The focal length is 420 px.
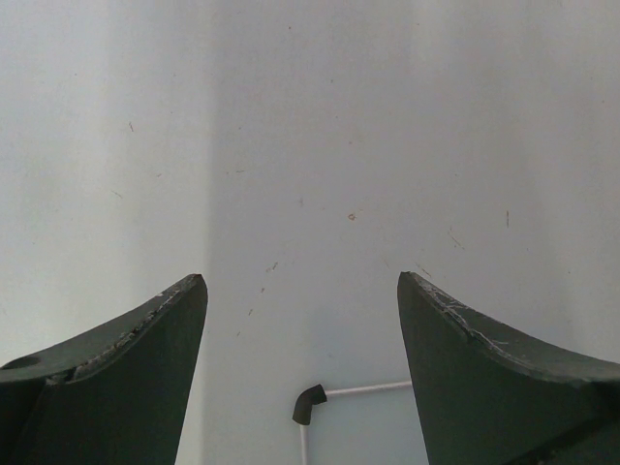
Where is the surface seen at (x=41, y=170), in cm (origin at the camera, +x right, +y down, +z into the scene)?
(-15.9, -3.6, 24.2)

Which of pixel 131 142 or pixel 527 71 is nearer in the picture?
pixel 131 142

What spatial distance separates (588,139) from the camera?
0.927ft

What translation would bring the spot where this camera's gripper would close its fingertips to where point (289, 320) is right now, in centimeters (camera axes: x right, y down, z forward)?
(-1.0, 3.5, 10.6)

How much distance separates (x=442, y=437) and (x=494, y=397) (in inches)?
1.42

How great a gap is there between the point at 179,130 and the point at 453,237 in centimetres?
18.5

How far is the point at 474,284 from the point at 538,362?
0.209 m

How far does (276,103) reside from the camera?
0.260m

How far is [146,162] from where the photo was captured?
249mm

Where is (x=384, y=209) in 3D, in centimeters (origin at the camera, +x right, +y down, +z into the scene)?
(4.7, -1.4, 26.5)

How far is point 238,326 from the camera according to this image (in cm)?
25.2

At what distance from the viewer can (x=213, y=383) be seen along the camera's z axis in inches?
9.81

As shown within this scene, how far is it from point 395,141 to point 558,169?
0.372ft

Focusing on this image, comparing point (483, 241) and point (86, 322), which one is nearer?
point (86, 322)

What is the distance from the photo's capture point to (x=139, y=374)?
90mm

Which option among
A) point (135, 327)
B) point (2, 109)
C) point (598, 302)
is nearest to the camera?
point (135, 327)

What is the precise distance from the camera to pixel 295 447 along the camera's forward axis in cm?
25.3

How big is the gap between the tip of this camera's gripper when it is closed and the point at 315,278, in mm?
110

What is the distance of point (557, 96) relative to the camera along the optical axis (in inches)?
11.07

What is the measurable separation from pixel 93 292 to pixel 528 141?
0.956 feet

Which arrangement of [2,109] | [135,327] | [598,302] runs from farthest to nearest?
1. [598,302]
2. [2,109]
3. [135,327]

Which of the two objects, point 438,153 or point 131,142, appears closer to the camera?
point 131,142

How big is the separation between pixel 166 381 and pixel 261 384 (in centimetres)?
15.4

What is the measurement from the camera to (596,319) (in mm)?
279

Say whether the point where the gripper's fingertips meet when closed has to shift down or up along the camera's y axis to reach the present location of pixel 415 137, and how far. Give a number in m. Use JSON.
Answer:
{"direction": "up", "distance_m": 0.081}

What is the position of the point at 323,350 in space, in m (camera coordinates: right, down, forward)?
(0.008, 0.073, 0.257)

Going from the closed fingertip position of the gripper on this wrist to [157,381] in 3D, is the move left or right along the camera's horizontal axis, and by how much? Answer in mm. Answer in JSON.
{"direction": "left", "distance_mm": 34}
